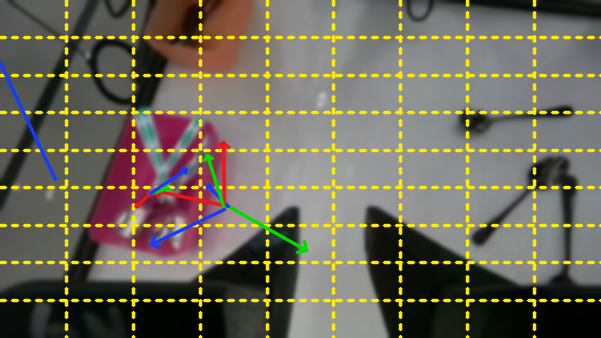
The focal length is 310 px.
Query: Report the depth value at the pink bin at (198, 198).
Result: 41.1 centimeters.
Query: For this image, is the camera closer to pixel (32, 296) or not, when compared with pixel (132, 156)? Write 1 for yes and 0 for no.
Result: 1
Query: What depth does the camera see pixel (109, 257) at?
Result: 44.3 centimeters.
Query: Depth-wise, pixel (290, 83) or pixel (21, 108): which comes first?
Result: Pixel (290, 83).
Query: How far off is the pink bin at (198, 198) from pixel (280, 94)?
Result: 20.9 centimeters.
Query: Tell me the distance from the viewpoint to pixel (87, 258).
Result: 43.6 centimeters.
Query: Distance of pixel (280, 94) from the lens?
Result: 49.3 centimeters.
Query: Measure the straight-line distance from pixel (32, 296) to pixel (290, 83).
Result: 48.9 centimeters.
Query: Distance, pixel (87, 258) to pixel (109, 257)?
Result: 2.8 centimeters.
